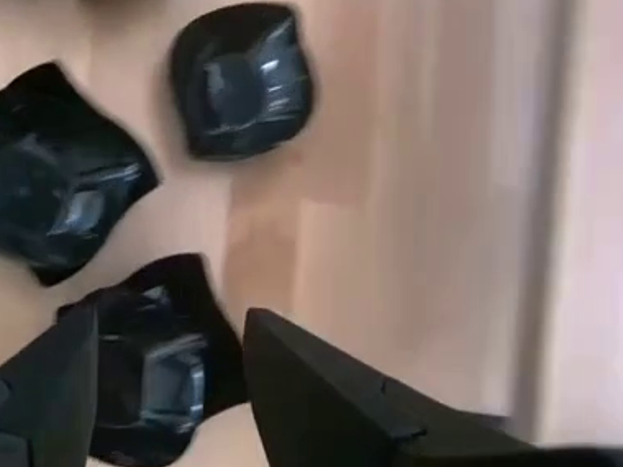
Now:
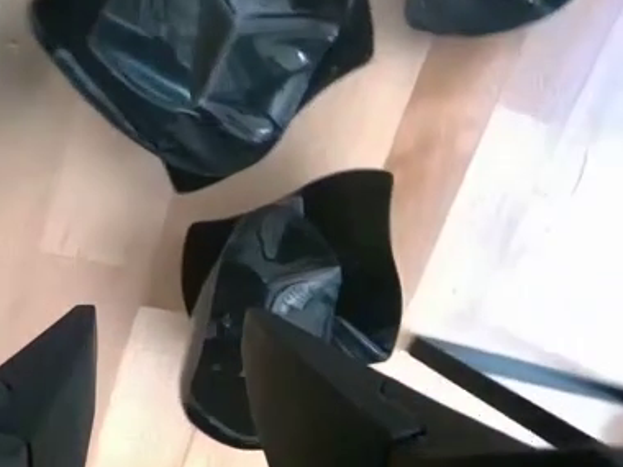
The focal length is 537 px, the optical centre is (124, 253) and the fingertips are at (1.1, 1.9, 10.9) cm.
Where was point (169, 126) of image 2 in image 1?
[27, 247]
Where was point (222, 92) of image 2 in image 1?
[58, 221]
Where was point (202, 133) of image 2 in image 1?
[53, 247]
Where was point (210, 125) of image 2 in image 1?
[59, 242]
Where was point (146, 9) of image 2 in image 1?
out of view
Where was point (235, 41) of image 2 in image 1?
[71, 191]
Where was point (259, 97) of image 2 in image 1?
[84, 220]
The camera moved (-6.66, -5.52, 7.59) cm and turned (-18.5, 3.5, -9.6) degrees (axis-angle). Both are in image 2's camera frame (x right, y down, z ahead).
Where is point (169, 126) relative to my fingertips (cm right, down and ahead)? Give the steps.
In image 1: (27, 247)
Lens distortion: small
With the camera's turn undone = (27, 247) rotated by (18.5, -3.5, 9.6) degrees = (3, 45)
Parallax in x = 3 - 169 = -166 px
Pixels from centre = 3 - 124 = -121 px
Depth = (focal length * move right - pixels from centre * move ahead) / parallax = (537 * (-6.66) - (-121) * 7.59) / (-166) = (-3576.42 - (-918.39)) / (-166) = -2658.03 / (-166) = 16.0 cm
Right of the camera = (x - centre x) * depth / focal length = (169 - 124) * 16.0 / 537 = 1.3 cm
Down from the camera = (y - centre y) * depth / focal length = (126 - 253) * 16.0 / 537 = -3.8 cm
Offset = (right, down, depth) - fingertips = (1.3, -3.8, 16.0) - (1.1, 1.9, 10.9) = (0.2, -5.7, 5.1) cm
Between the fingers? no
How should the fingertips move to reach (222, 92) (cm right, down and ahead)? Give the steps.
In image 1: (58, 221)
Lens distortion: small
With the camera's turn undone = (58, 221) rotated by (18.5, -3.5, 9.6) degrees = (40, 22)
Parallax in x = 40 - 222 = -182 px
Pixels from centre = 40 - 124 = -84 px
Depth = (focal length * move right - pixels from centre * move ahead) / parallax = (537 * (-6.66) - (-84) * 7.59) / (-182) = (-3576.42 - (-637.56)) / (-182) = -2938.86 / (-182) = 16.1 cm
Right of the camera = (x - centre x) * depth / focal length = (222 - 124) * 16.1 / 537 = 2.9 cm
Down from the camera = (y - centre y) * depth / focal length = (92 - 253) * 16.1 / 537 = -4.8 cm
Offset = (right, down, depth) - fingertips = (2.9, -4.8, 16.1) - (1.1, 1.9, 10.9) = (1.8, -6.7, 5.2) cm
Between the fingers? no
